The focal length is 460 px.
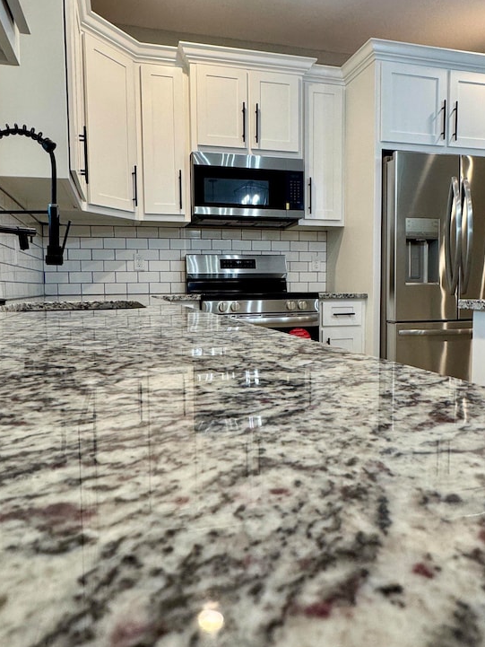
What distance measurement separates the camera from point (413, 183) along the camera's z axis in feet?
8.83

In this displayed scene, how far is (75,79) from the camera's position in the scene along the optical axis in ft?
6.83

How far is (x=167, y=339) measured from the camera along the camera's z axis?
64 cm

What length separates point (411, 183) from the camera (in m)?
2.69

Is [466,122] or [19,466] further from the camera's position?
[466,122]

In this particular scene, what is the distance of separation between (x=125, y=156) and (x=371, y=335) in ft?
5.98

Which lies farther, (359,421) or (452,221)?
(452,221)

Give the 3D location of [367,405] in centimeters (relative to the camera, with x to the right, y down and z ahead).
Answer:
(9, 6, 32)

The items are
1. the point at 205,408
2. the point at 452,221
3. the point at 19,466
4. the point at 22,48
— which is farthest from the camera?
the point at 452,221

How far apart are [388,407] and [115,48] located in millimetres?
2902

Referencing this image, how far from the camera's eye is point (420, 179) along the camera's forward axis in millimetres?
2701

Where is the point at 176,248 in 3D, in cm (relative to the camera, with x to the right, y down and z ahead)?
(-46, -52, 319)

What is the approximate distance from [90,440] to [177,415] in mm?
59

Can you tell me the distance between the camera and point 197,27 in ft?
9.85

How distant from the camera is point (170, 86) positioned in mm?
2808

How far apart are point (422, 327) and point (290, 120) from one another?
5.03ft

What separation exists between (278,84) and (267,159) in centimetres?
46

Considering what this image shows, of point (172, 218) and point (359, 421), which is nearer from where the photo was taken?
point (359, 421)

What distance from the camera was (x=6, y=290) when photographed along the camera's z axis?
2.03m

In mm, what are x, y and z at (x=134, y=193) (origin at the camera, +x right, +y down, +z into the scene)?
(-653, -782, 2778)

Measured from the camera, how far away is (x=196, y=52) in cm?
272

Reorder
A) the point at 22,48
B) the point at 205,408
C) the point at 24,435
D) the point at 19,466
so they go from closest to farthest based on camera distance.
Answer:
the point at 19,466 < the point at 24,435 < the point at 205,408 < the point at 22,48

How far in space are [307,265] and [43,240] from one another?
6.01 ft
